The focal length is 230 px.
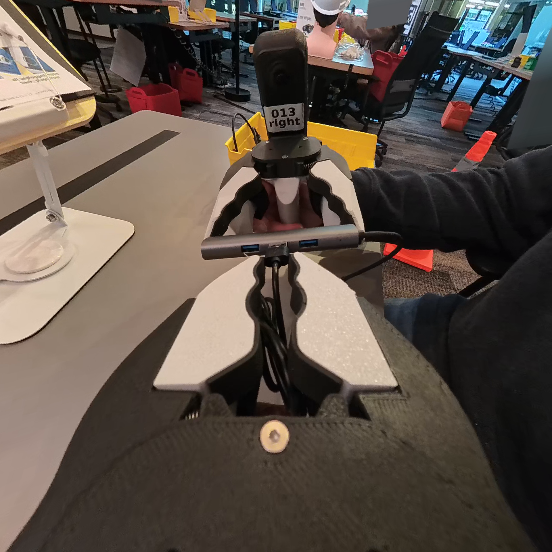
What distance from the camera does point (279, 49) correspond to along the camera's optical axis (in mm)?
182

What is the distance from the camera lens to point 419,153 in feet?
8.970

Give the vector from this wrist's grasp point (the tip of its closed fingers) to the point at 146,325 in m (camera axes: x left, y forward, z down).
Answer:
(0.160, 0.144, 0.071)

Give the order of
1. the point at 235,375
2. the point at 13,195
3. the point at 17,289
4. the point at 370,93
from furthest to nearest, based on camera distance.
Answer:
the point at 370,93
the point at 13,195
the point at 17,289
the point at 235,375

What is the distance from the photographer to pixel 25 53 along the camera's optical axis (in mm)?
255

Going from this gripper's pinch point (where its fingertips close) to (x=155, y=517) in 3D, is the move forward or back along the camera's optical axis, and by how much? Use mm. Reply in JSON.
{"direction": "back", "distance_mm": 104}

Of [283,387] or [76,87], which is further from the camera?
[76,87]

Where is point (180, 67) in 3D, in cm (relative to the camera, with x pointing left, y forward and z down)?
(111.3, 271.2, -243.9)

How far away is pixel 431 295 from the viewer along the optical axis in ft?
1.349

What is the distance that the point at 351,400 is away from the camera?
6.1 centimetres

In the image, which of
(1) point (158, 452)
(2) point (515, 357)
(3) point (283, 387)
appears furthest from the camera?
(2) point (515, 357)

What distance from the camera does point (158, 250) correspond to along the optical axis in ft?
1.205

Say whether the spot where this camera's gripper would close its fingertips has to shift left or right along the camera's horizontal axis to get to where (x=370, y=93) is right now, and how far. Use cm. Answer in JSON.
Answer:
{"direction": "right", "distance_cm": 81.7}

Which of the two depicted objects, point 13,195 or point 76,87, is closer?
point 76,87

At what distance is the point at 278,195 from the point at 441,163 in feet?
10.600

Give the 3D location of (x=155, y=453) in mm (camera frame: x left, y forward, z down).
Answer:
(24, 47, 36)

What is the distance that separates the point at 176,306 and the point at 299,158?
0.233 m

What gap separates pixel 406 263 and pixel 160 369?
1.647 metres

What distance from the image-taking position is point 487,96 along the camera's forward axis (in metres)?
4.728

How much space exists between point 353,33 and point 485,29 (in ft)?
17.393

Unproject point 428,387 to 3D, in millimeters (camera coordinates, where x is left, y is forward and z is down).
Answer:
(-41, 62, 30)

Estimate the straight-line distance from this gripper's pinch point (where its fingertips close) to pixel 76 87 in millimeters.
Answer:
342

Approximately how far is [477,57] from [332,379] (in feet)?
18.232

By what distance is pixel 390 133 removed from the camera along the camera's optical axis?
3078mm

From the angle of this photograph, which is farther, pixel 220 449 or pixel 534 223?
pixel 534 223

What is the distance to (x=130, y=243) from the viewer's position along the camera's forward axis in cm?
37.0

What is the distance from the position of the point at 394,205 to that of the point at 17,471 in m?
0.475
